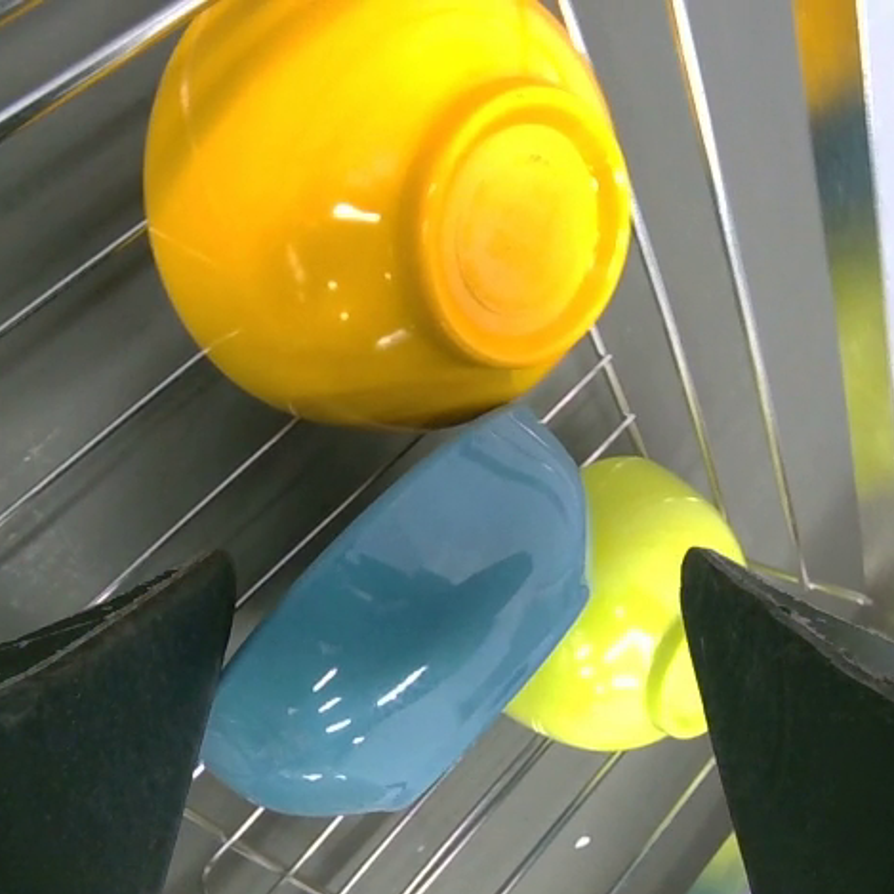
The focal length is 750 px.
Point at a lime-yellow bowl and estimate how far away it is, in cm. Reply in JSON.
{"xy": [629, 610], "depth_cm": 23.3}
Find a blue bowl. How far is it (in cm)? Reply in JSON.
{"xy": [408, 639], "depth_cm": 14.8}
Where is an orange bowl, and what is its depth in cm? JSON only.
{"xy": [378, 210], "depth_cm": 12.7}
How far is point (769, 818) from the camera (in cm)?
10.8
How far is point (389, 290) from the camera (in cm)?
13.5
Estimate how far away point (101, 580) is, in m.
0.196
